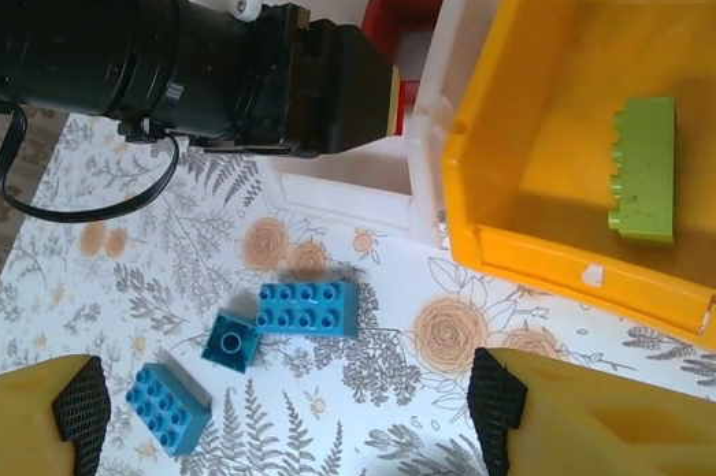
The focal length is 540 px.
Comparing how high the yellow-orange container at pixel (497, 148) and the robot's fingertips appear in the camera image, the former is higher.
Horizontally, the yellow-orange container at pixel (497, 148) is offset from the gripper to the right.
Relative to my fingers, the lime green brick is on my right.
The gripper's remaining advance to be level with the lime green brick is 140 mm.
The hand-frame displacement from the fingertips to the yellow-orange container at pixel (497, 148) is 106 mm to the right, 28 mm down and 172 mm forward.
